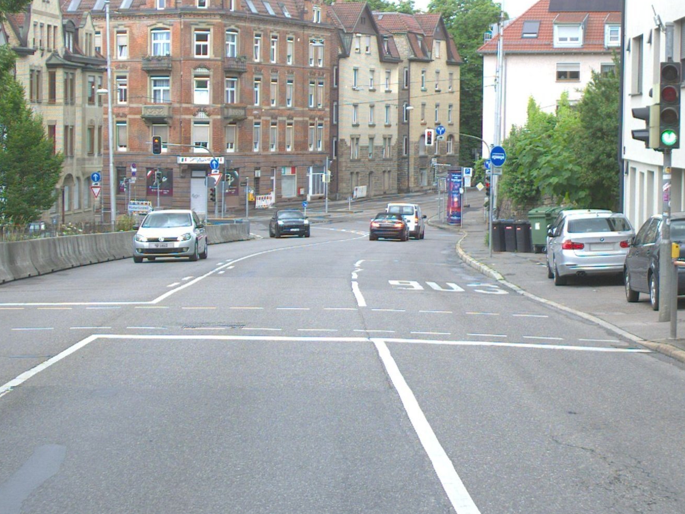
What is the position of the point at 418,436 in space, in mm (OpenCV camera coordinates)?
(528, 1239, 12389)

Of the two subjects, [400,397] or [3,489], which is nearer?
[3,489]

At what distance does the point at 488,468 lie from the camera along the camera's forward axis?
35.5ft

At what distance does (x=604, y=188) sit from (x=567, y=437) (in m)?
36.2

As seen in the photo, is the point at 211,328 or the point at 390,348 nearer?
the point at 390,348

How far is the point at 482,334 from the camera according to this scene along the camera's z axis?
75.0 ft

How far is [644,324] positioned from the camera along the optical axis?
25165 mm

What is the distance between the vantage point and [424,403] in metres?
14.6

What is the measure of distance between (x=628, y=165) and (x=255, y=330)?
25.7 metres

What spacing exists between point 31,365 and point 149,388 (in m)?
2.33

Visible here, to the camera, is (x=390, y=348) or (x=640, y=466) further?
(x=390, y=348)

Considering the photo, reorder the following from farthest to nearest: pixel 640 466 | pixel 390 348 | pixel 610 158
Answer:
pixel 610 158 > pixel 390 348 > pixel 640 466

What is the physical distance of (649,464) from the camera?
11269 millimetres

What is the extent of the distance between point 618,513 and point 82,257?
37.4 m

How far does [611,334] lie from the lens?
78.0 ft

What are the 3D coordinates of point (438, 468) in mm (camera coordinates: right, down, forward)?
(578, 1268, 10753)

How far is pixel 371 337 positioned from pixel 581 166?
27480mm

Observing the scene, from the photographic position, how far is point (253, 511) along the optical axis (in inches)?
362

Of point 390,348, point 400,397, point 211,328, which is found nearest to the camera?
point 400,397

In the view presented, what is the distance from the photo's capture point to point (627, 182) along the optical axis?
47782mm

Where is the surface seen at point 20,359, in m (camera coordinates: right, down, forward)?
(-3.26, 1.03, 18.05)

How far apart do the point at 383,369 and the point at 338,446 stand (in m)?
5.46

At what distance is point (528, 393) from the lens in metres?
15.7
